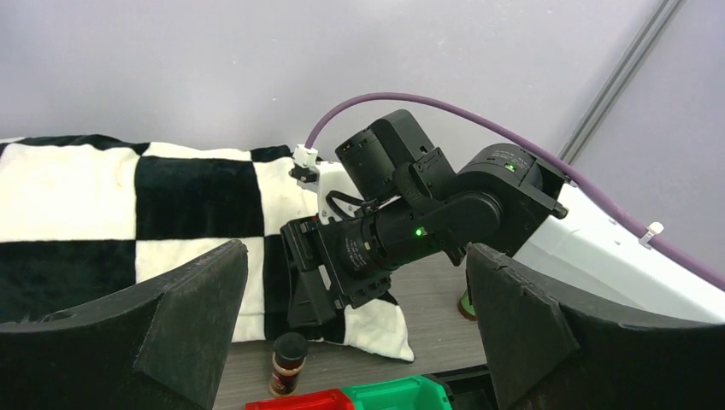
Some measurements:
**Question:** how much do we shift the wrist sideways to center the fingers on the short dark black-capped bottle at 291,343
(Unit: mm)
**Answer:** 83 millimeters to the left.

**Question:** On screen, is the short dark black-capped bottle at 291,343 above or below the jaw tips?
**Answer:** Below.

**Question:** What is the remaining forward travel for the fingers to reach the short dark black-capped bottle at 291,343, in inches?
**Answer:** Approximately 3.0 inches.

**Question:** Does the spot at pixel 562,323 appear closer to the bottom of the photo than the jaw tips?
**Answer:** Yes.

